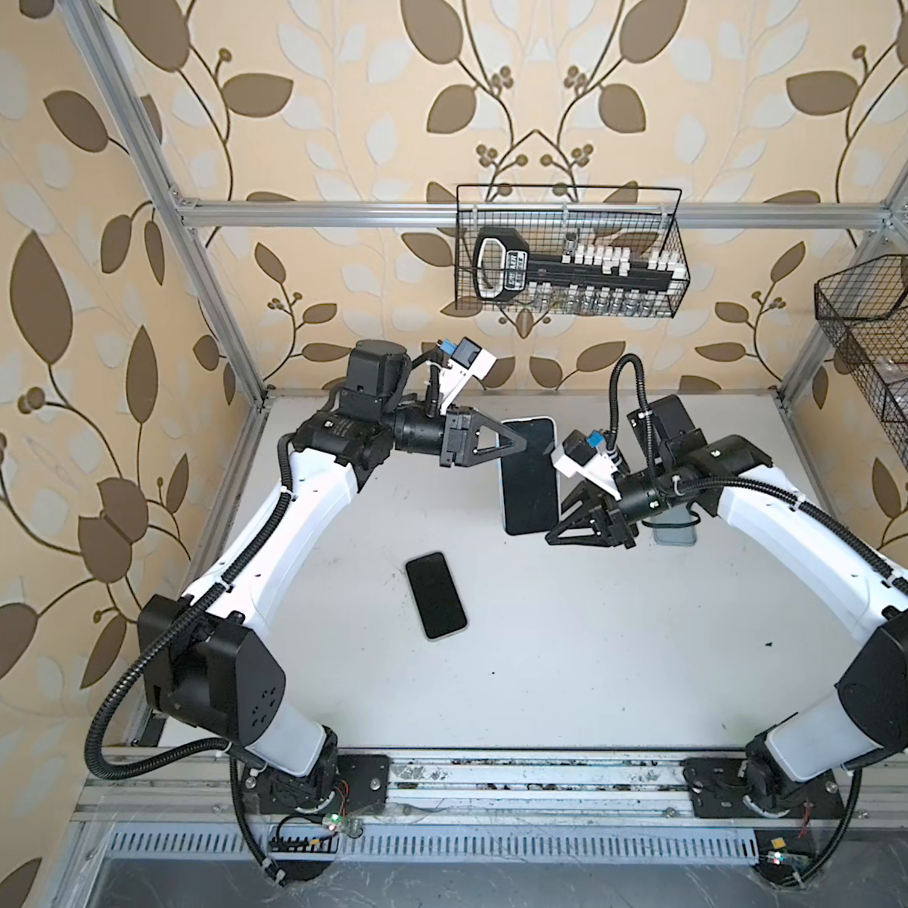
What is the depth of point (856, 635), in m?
0.470
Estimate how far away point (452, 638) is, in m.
0.890
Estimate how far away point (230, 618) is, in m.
0.433
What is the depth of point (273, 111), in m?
0.833
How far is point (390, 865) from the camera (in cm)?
70.1
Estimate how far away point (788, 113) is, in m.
0.826
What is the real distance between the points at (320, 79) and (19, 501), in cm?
68.1
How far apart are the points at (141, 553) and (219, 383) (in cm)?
39.3
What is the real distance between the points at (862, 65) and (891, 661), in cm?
81.1
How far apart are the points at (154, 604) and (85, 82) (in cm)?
77.3
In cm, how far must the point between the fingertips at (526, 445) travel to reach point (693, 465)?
19.1
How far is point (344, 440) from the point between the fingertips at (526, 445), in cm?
21.8
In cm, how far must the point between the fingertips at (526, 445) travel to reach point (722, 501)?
22.6
